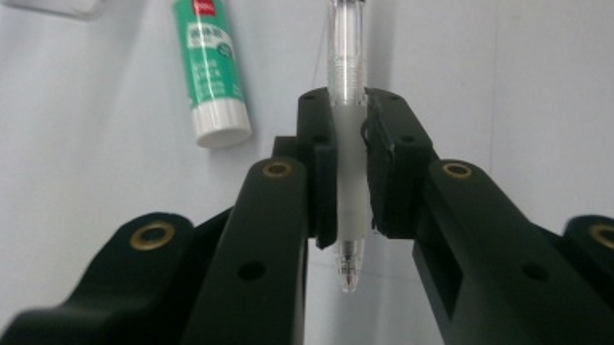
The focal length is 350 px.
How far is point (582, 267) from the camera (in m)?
0.06
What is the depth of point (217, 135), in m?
0.15
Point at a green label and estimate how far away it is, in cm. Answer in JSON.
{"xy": [214, 82], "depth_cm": 15.3}
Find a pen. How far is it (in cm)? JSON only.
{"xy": [353, 190], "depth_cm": 10.2}
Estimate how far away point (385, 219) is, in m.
0.09
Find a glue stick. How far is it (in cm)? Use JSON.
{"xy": [207, 44], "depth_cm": 15.8}
